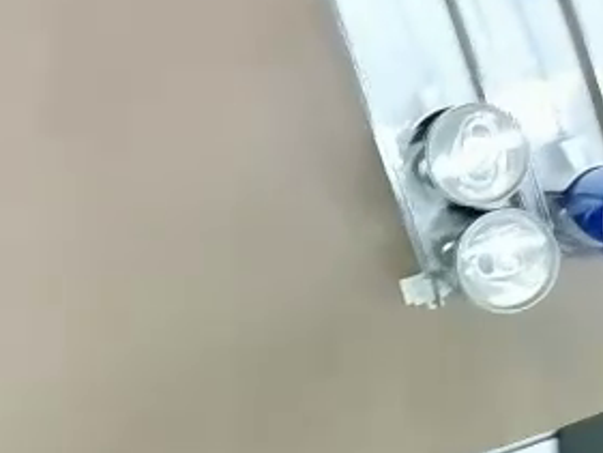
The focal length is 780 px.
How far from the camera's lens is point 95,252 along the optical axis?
1.676 ft

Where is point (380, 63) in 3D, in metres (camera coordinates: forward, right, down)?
(0.486, 0.050, -0.104)

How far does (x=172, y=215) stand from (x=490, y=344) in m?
0.227

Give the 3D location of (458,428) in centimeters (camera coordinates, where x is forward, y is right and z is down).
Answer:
(50.9, 10.7, 13.6)

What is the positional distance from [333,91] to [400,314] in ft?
0.497

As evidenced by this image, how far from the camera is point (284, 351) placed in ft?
1.675

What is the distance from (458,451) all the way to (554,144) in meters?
0.217

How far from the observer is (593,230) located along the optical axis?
384 millimetres

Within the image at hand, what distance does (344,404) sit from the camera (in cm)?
51.1

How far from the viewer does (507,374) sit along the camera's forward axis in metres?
0.506

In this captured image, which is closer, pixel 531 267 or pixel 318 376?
pixel 531 267

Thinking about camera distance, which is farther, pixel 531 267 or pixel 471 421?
pixel 471 421

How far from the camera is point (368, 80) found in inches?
19.17

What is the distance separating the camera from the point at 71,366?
517mm

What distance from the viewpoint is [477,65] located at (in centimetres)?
48.5

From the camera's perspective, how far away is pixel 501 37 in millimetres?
484

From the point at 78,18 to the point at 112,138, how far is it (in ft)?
0.285

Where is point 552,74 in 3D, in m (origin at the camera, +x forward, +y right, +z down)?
(0.483, 0.162, -0.102)

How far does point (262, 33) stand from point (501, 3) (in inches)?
6.11

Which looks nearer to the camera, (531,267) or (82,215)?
(531,267)

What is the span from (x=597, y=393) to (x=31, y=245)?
40.4 cm
